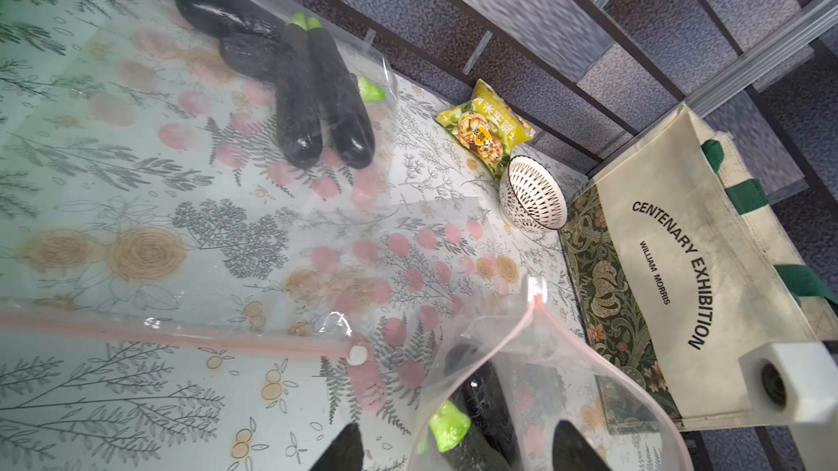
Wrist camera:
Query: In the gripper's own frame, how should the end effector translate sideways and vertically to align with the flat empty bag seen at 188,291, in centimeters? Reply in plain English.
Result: It's 19.2 centimeters to the left and 4.0 centimeters down in the gripper's frame.
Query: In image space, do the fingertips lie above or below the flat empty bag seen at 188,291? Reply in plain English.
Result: In the photo, the fingertips are below the flat empty bag seen at 188,291.
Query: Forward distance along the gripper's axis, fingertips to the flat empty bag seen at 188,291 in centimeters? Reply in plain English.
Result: 13.4 centimeters or so.
